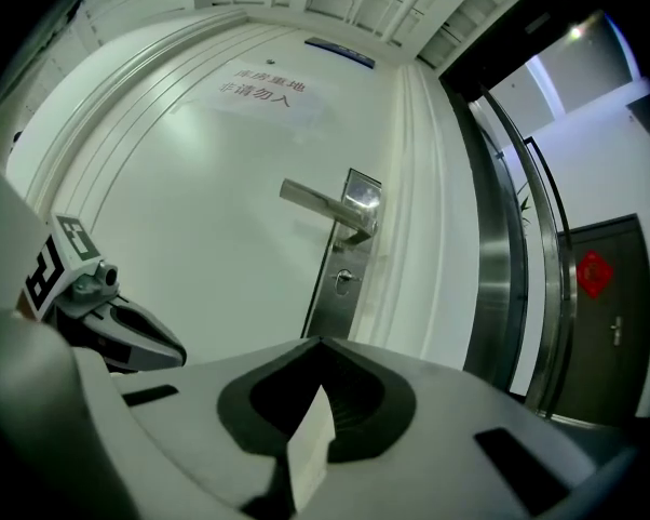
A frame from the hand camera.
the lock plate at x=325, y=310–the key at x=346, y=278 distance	0.06 m
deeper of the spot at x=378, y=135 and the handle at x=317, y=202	The spot at x=378, y=135
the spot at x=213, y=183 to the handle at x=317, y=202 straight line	0.18 m
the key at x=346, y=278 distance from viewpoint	0.25 m
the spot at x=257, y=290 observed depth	0.22 m
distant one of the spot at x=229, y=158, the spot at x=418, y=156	The spot at x=418, y=156
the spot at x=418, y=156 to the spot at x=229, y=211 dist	0.39 m
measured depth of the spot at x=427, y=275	0.24 m
